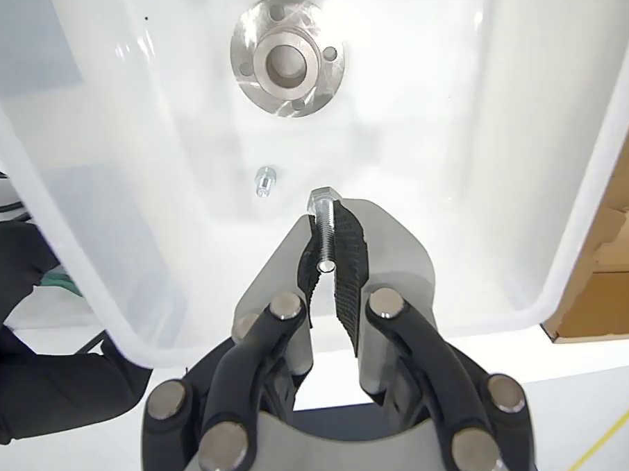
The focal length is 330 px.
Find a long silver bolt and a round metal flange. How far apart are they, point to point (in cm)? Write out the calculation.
Long silver bolt: pixel (264, 181), depth ~ 19.8 cm
Round metal flange: pixel (291, 23), depth ~ 15.5 cm
Gap across the image ~ 7.4 cm
Depth gap = 19.8 - 15.5 = 4.3 cm
Straight-line distance = sqrt(gap across the image**2 + depth gap**2) = sqrt(7.4**2 + 4.3**2) = 8.6 cm
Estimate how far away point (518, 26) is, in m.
0.167
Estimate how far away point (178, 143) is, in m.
0.189
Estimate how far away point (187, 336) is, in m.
0.160
